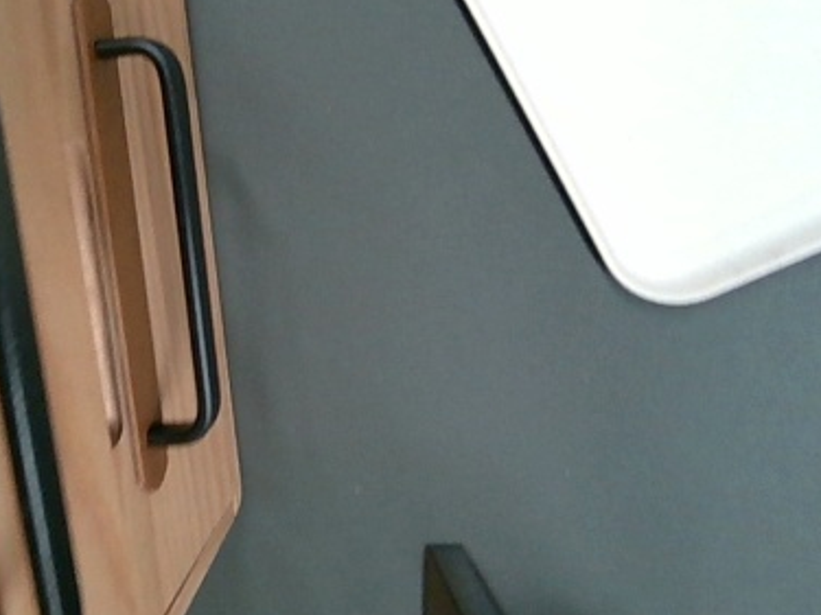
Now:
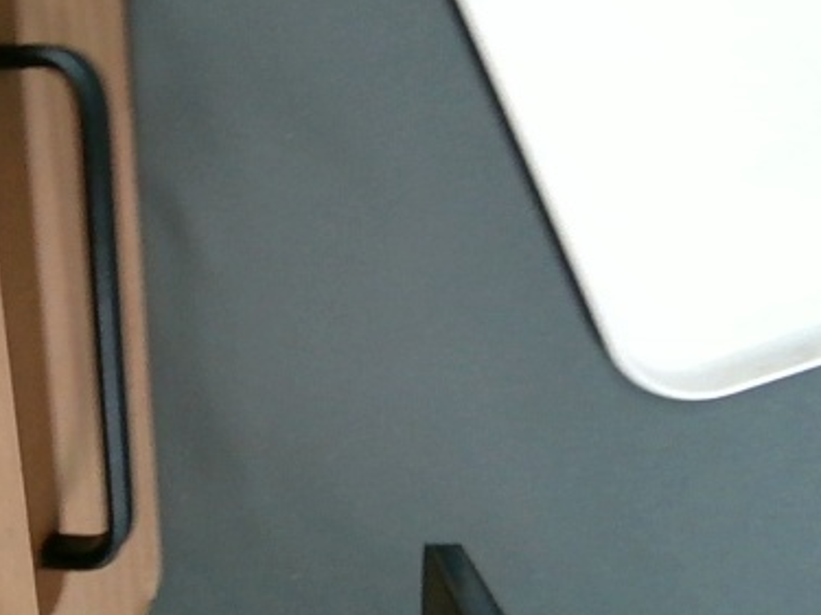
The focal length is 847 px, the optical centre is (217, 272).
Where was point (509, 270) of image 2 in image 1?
[519, 207]
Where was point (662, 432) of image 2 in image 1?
[662, 336]
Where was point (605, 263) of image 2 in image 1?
[599, 194]
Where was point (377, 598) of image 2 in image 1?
[431, 503]
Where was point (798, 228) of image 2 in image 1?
[759, 151]
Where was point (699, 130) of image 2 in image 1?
[667, 76]
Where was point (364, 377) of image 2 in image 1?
[405, 309]
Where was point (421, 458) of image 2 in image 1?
[458, 375]
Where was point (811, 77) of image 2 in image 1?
[755, 24]
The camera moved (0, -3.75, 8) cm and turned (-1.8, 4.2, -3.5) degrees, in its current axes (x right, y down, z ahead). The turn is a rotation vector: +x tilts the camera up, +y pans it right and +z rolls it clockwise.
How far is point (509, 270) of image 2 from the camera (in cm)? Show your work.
In image 1: (519, 207)
Lens distortion: small
With the camera's turn undone = (519, 207) rotated by (1.8, -4.2, 3.5) degrees = (455, 198)
Parallax in y = 198 - 270 = -72 px
Pixels from centre = 198 - 272 = -74 px
Depth = (focal length * move down - pixels from centre * move ahead) / parallax = (847 * (-3.75) - (-74) * 8) / (-72) = (-3176.25 - (-592)) / (-72) = -2584.25 / (-72) = 35.9 cm
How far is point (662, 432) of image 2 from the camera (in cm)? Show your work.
In image 1: (662, 336)
Lens distortion: small
With the camera's turn undone = (662, 336) rotated by (1.8, -4.2, 3.5) degrees = (581, 332)
Parallax in y = 332 - 432 = -100 px
Pixels from centre = 332 - 272 = 60 px
Depth = (focal length * move down - pixels from centre * move ahead) / parallax = (847 * (-3.75) - 60 * 8) / (-100) = (-3176.25 - 480) / (-100) = -3656.25 / (-100) = 36.6 cm
